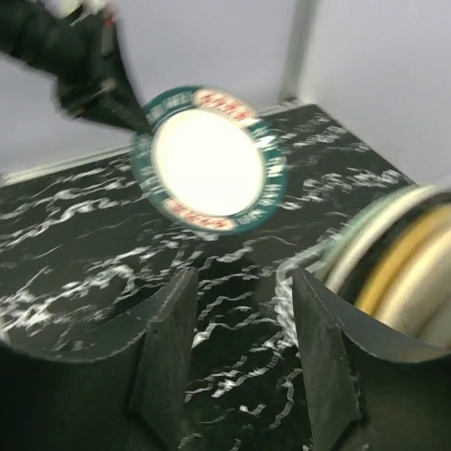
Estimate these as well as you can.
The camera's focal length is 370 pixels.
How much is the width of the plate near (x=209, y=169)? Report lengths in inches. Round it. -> 8 in
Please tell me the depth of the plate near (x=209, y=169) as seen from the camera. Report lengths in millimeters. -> 452 mm
